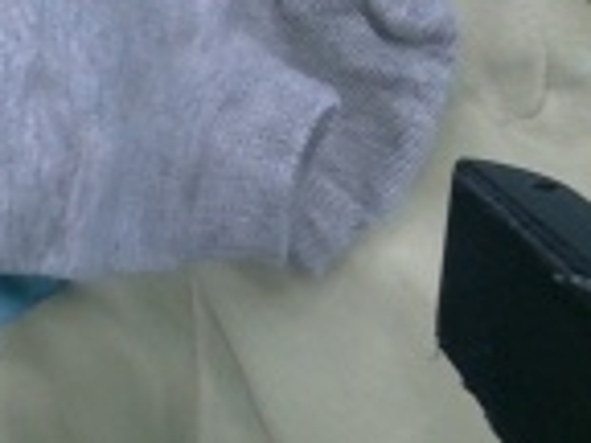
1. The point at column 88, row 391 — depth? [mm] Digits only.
158
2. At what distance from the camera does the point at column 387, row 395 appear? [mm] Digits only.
155
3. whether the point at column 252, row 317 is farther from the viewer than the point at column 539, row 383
Yes.
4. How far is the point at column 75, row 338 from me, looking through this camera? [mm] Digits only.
160
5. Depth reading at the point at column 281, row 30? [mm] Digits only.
145
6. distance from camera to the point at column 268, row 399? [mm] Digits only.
153
